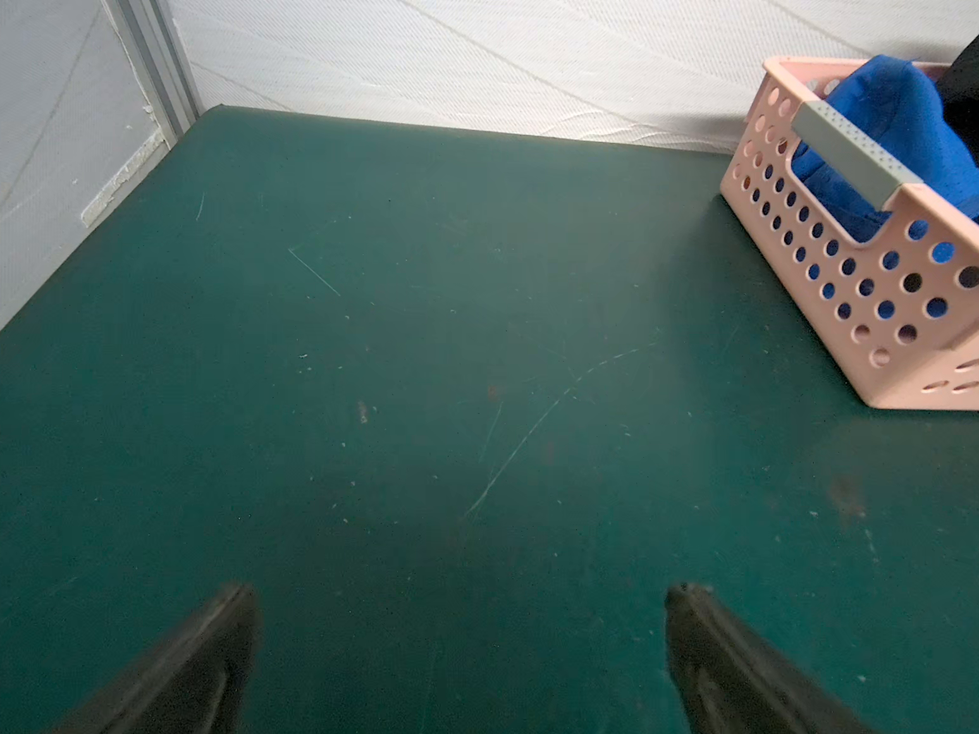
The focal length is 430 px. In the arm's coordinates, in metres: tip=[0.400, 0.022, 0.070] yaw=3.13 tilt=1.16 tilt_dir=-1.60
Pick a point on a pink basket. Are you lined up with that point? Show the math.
Pink basket: at (941, 322)
Where the gripper would land if it went straight down: (450, 652)
Offset right in the picture ≈ 0.195 m
Offset up in the picture ≈ 0.099 m
Picture right, in the arm's axes = (cos(yaw), sin(yaw)) = (cos(3.13), sin(3.13)) = (-1.000, 0.012)
Picture up, in the arm's axes = (-sin(yaw), cos(yaw)) = (-0.012, -1.000)
Move = offset right × picture right + offset up × picture up = 0.195 × (-1.000, 0.012) + 0.099 × (-0.012, -1.000) = (-0.196, -0.097) m
New position = tip + move = (0.400, 0.022) + (-0.196, -0.097) = (0.204, -0.075) m
Distance to move = √((-0.196)² + (-0.097)²) = 0.219 m
Lined up (within 0.02 m)? 0.219 ≥ 0.02, so no
